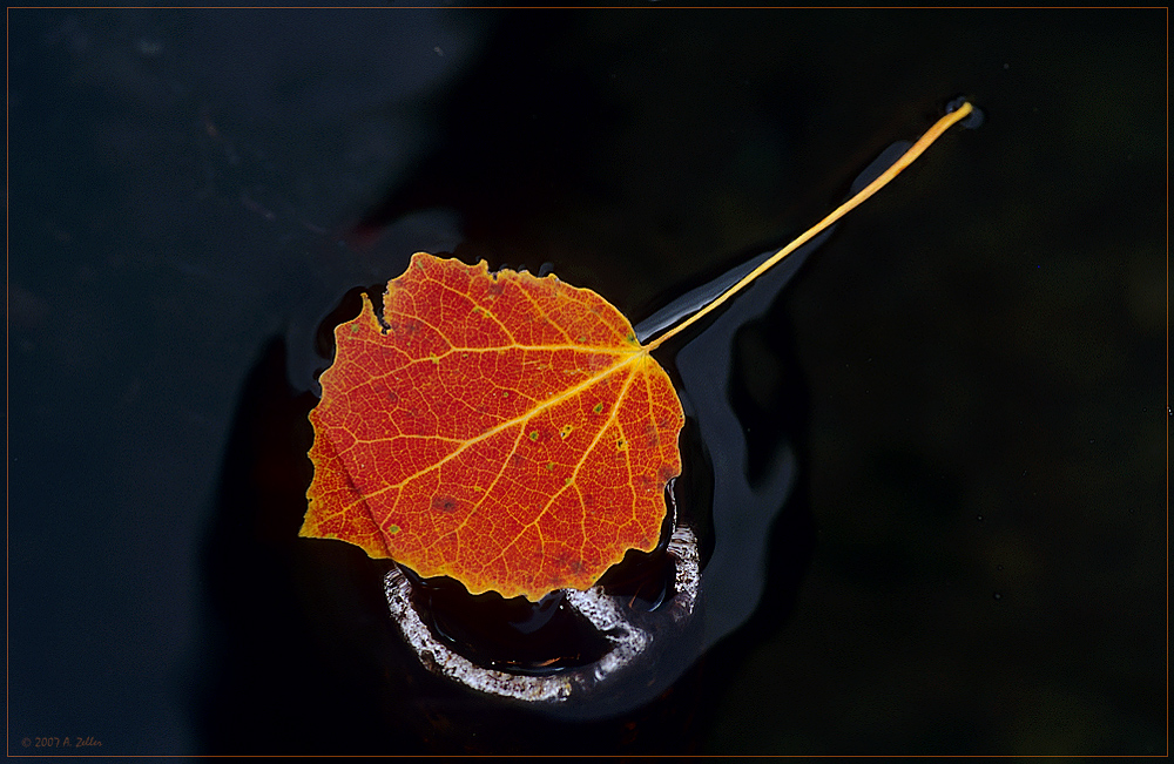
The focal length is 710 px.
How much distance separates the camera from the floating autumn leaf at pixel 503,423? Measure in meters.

The depth is 0.090 meters.

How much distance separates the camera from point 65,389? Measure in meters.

The depth is 0.104 meters.

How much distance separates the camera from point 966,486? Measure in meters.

The depth is 0.107 meters.

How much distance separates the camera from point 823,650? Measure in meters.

The depth is 0.108 meters.

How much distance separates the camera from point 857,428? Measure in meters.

The depth is 0.106 meters.

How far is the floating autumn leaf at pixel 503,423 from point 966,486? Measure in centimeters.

Best guess: 7.0 centimeters.

